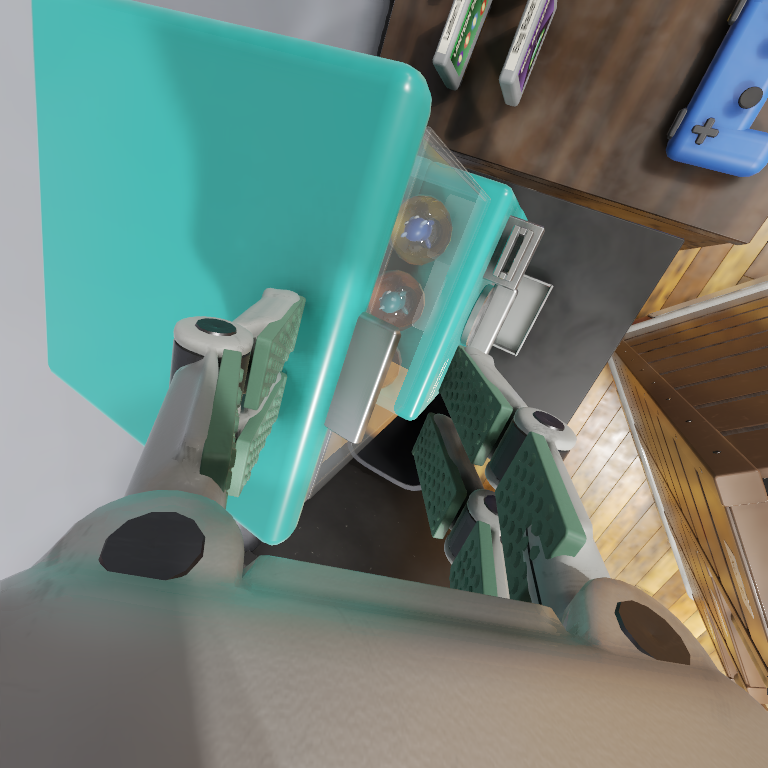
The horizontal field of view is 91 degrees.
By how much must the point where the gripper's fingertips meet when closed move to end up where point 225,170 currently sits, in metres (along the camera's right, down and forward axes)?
(-0.048, -0.081, 0.002)

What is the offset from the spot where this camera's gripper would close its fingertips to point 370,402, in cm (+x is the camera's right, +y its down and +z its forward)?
(0.2, 0.0, 1.0)

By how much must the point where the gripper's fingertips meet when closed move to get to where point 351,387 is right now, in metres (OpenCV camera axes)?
(-0.005, -0.005, 0.011)

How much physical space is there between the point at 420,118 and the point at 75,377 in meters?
0.226

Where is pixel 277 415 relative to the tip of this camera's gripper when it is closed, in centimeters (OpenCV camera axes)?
(-3.4, 0.6, 1.6)

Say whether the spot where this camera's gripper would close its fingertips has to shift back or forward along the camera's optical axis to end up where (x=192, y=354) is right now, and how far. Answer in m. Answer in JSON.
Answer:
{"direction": "back", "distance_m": 0.053}

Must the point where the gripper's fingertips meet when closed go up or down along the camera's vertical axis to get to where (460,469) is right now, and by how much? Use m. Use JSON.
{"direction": "down", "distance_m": 0.021}

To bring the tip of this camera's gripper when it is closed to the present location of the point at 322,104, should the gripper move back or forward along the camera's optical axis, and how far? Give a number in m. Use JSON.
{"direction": "back", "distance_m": 0.020}

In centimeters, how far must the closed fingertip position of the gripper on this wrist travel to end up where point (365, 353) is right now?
1.8

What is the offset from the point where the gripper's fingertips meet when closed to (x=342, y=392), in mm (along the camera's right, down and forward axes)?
(-9, -3, 13)

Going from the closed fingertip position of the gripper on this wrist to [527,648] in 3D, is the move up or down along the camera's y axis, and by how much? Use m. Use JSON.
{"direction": "down", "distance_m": 0.019}

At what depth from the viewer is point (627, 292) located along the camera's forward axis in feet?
1.349

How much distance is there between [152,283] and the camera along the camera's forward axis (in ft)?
0.534

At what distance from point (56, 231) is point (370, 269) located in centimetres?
17.5

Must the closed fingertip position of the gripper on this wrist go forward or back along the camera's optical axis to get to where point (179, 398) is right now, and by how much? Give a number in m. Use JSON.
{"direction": "back", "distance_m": 0.065}

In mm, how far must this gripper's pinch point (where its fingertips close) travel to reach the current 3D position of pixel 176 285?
97

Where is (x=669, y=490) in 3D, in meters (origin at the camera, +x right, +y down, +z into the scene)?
(0.505, 0.188, 0.663)

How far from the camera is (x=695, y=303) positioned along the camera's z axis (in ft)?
2.812

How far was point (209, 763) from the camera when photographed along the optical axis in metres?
0.022

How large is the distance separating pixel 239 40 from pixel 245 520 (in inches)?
7.09
